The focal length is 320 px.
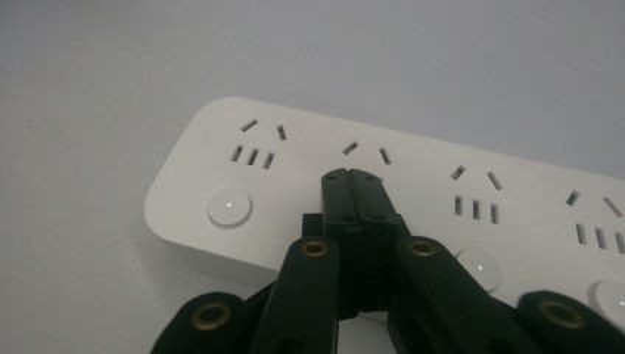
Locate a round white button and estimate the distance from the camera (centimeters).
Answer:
[229, 207], 11.3 centimeters

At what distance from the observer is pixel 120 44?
210 millimetres

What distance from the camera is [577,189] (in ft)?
0.403

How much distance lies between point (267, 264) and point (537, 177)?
0.359ft

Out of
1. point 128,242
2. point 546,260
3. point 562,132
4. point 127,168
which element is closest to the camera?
point 546,260

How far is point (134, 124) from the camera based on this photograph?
0.573 feet

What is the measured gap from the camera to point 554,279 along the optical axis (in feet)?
0.342

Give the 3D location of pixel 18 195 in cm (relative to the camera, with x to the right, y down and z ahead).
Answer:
(-13.8, 0.9, 14.9)

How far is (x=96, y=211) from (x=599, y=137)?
26.8 centimetres

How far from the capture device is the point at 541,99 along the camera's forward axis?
196 millimetres

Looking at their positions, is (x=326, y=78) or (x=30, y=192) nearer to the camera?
(x=30, y=192)

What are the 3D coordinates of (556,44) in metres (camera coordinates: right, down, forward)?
(0.172, -0.093, 0.224)

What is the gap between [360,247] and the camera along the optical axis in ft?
0.248

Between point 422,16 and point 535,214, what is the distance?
181 mm

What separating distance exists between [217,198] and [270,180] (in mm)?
20

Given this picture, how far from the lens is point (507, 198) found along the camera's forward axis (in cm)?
12.0

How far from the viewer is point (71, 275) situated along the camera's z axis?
0.431ft

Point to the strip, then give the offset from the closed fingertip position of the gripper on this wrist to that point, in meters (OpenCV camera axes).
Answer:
(413, 199), offset (0.029, 0.002, 0.006)

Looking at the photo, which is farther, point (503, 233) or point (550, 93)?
point (550, 93)
